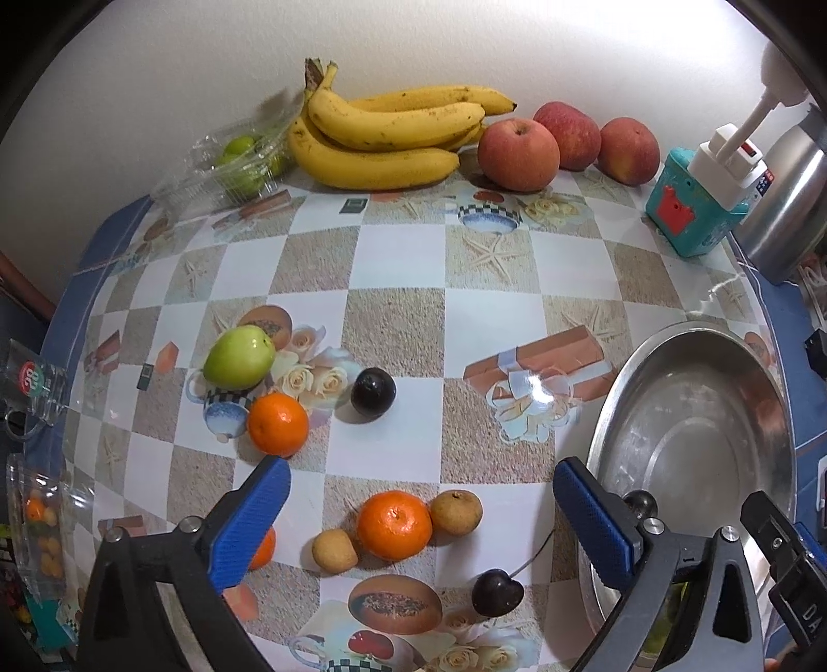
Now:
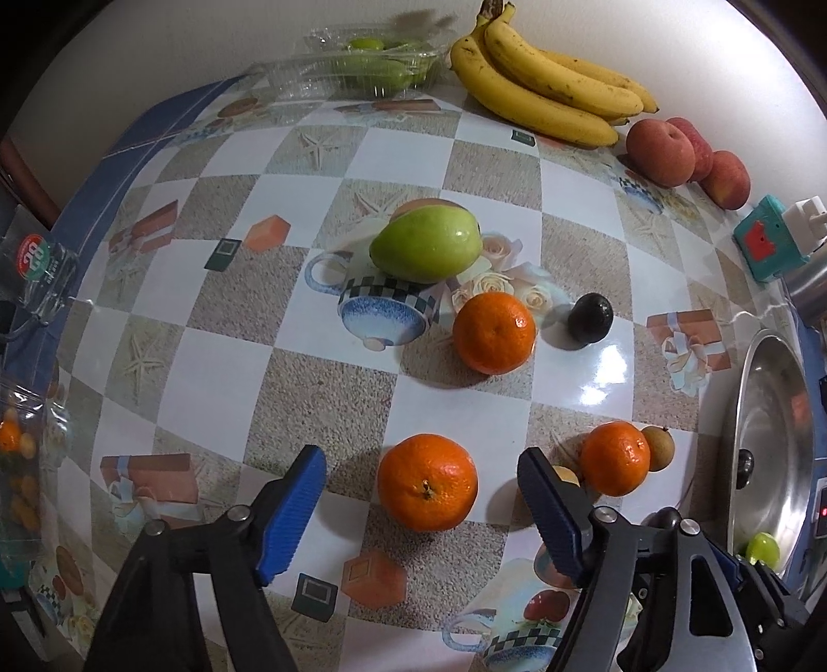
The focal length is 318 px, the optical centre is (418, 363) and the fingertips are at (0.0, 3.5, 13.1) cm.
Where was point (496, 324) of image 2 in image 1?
[259, 424]
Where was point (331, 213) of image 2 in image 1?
[199, 335]
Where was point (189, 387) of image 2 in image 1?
[137, 473]
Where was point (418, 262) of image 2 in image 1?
[229, 377]
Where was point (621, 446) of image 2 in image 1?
[374, 518]
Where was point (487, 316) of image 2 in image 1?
[253, 418]
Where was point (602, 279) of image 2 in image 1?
[406, 341]
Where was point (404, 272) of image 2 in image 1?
[225, 384]
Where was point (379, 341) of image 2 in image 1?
[225, 435]
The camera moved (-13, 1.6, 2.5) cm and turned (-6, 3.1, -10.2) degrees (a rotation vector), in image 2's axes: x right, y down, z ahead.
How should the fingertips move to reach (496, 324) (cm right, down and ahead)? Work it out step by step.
In image 1: (259, 424)
Lens distortion: too large to triangulate
Depth by eye ~ 12.8 cm
Right of the camera = (x - centre x) * depth / focal length = (496 - 418) * 12.8 / 318 = 3.1 cm
Down from the camera = (y - centre y) * depth / focal length = (324 - 363) * 12.8 / 318 = -1.6 cm
From the fingertips = (right, down, depth) - fingertips = (3.1, -1.6, 12.8) - (0.0, 3.5, 13.1) = (3.1, -5.1, -0.3) cm
Would closing now pinch that exact spot? no
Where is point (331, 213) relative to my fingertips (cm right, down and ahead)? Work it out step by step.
In image 1: (199, 335)
Lens distortion: too large to triangulate
Depth by eye ~ 17.7 cm
Right of the camera ~ -5.5 cm
Down from the camera ~ -9.4 cm
From the fingertips = (right, down, depth) - fingertips = (-5.5, -9.4, 17.7) - (0.0, 3.5, 13.1) = (-5.5, -12.9, 4.6) cm
Would closing now pinch that exact spot? no
